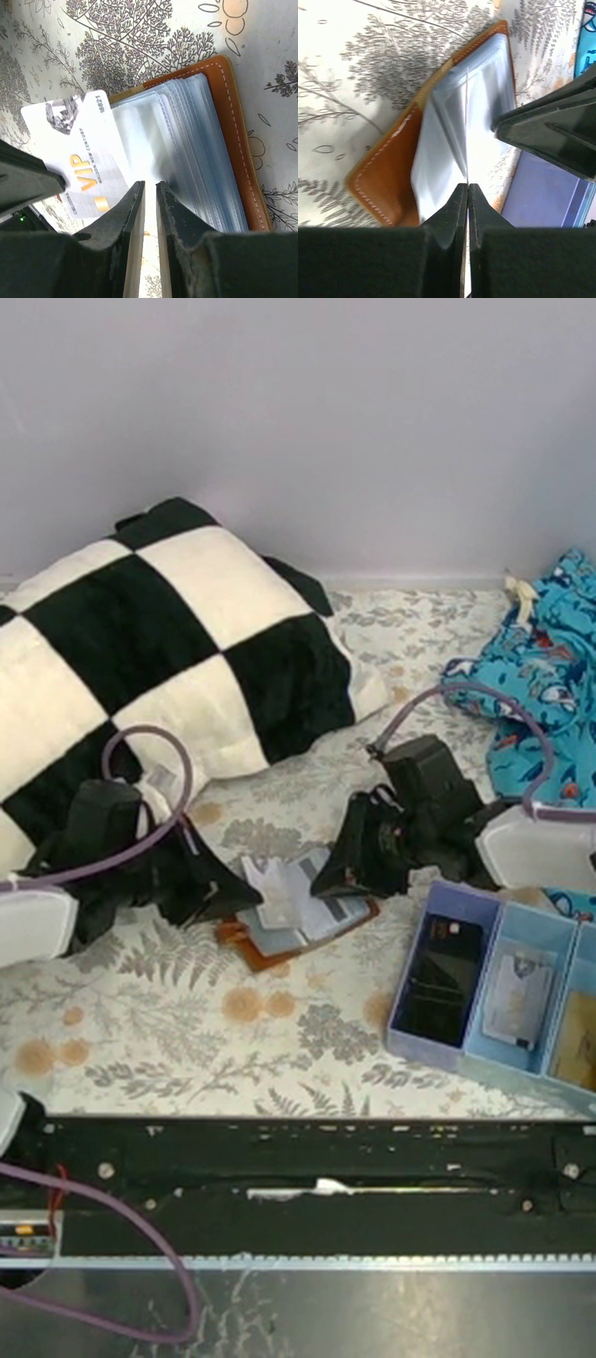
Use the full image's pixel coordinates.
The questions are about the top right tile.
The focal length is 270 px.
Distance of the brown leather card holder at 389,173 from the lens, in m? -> 0.149 m
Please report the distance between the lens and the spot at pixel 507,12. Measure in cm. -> 20.0 cm
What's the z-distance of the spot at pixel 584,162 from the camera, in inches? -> 7.3 in
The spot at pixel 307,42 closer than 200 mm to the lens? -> Yep
